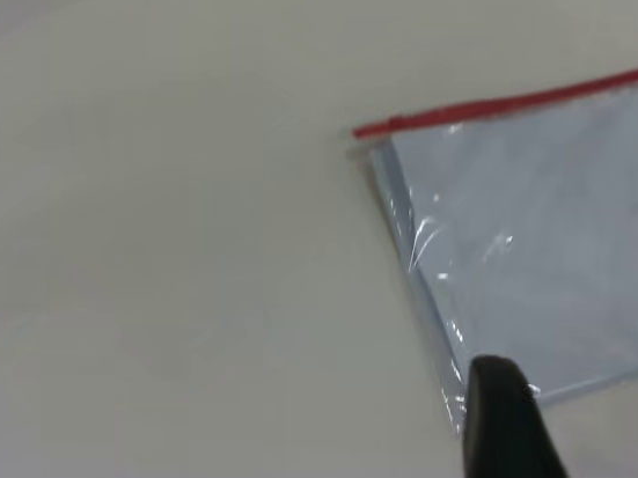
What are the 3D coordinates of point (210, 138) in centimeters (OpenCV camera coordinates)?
(-8.3, -7.7, 54.9)

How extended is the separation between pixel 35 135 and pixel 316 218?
217 mm

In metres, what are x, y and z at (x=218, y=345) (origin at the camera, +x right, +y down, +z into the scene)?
(-0.068, 0.072, 0.484)

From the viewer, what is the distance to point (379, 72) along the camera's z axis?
584mm

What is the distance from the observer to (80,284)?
0.495 m

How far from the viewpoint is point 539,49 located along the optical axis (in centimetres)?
60.4

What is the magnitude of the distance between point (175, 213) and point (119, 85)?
0.395ft

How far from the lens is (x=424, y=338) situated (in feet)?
1.623

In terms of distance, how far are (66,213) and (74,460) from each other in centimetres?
17.2

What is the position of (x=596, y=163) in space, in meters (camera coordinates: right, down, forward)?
(0.219, -0.059, 0.555)

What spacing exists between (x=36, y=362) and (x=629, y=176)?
453 mm

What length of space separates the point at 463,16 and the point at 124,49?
11.22 inches

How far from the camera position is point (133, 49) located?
57.7 cm

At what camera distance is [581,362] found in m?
0.495

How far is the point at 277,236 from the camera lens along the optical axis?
20.42 inches

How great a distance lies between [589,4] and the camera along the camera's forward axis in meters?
0.628

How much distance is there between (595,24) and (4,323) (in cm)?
53.0

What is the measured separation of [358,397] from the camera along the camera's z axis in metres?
0.476
